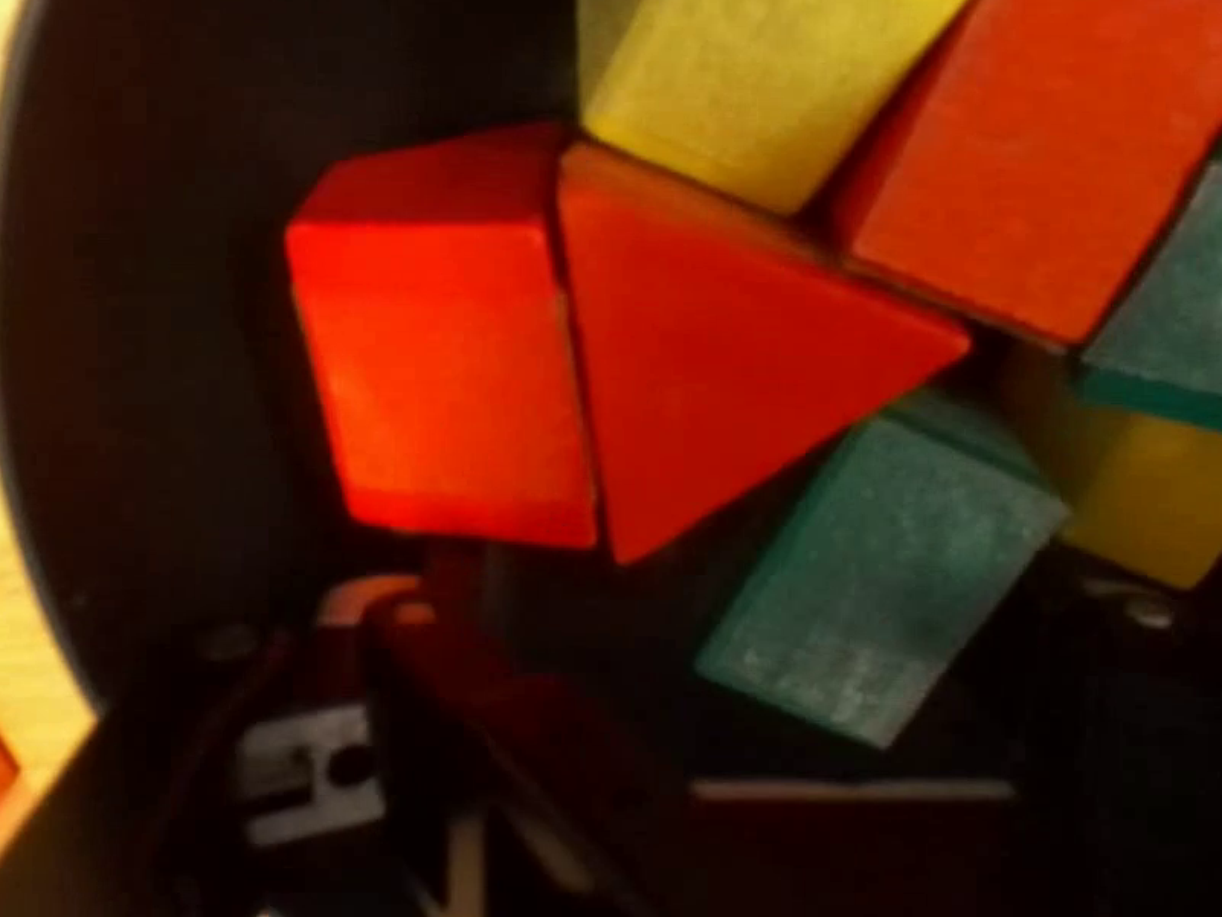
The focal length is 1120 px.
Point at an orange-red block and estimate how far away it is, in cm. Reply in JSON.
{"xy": [1077, 121], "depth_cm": 10.1}
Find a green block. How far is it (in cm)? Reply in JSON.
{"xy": [879, 579], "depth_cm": 12.8}
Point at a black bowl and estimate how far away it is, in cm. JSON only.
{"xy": [148, 199], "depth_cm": 10.5}
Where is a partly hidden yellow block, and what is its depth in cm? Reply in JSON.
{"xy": [1175, 479], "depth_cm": 12.4}
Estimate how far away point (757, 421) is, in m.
0.114
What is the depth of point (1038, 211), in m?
0.104
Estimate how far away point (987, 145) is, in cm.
10.2
